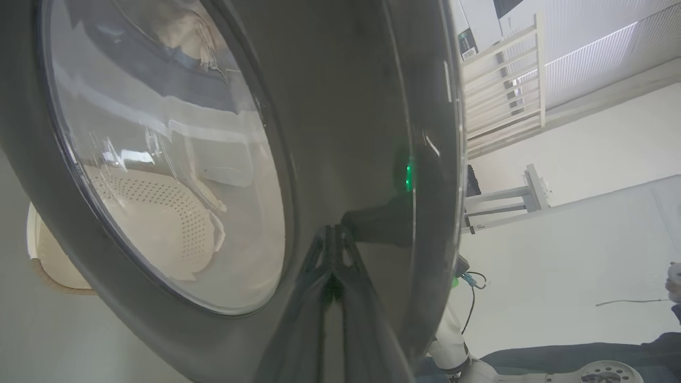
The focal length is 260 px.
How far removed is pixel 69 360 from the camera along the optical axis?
0.40 m

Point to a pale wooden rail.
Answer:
(505, 90)

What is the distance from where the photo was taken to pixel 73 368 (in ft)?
1.31

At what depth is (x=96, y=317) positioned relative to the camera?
45.1 cm

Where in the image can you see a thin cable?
(627,300)
